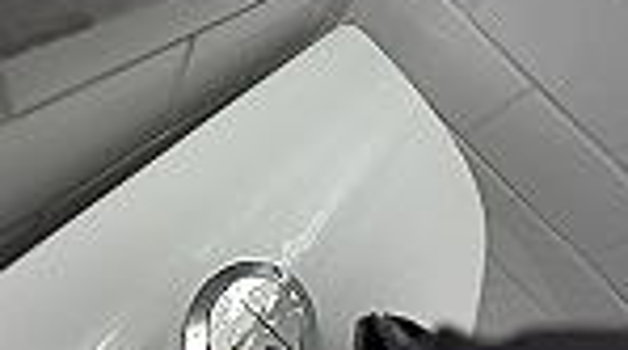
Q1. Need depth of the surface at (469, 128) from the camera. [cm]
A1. 33.9 cm

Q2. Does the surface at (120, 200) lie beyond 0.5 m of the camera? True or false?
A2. false

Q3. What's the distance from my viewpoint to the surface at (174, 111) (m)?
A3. 0.234 m

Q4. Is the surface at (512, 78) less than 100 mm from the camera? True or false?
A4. false

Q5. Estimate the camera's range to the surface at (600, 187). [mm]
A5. 293 mm

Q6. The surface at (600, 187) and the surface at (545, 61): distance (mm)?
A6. 111 mm

